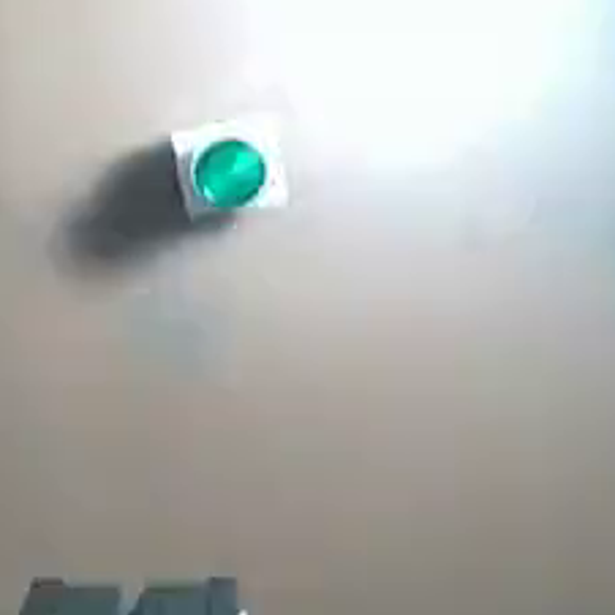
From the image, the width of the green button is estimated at 1 inch.
